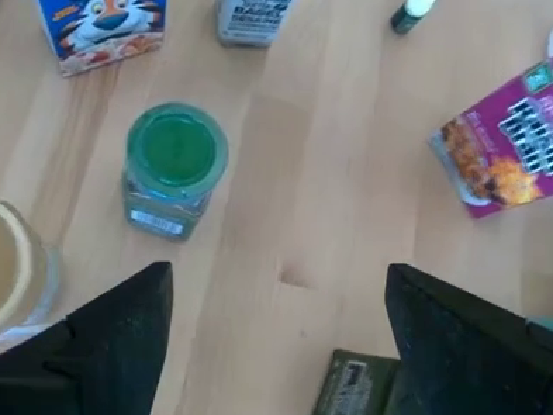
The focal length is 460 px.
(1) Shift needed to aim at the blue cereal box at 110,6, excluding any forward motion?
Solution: Roughly 0.085 meters to the left and 0.072 meters up.
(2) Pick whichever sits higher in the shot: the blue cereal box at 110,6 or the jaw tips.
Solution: The blue cereal box at 110,6 is higher in the shot.
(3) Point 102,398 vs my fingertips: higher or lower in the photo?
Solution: Point 102,398 is lower in the photo.
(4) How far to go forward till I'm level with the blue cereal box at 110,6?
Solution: I'd say 0.187 meters.
